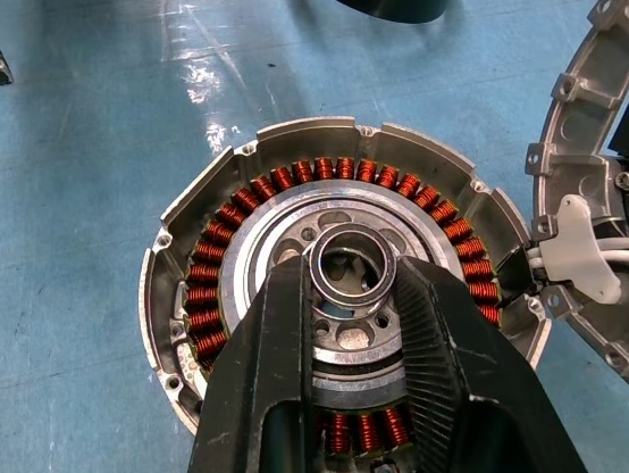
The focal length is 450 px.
nearer item, point (326,366) vs point (241,64) = Point (326,366)
nearer item, point (253,137) vs point (495,259) = Point (495,259)
nearer item, point (577,430) vs point (275,411) = Point (275,411)
point (442,429) z-depth = 0.069 metres
range point (495,259) to point (253,137) = 0.095 metres
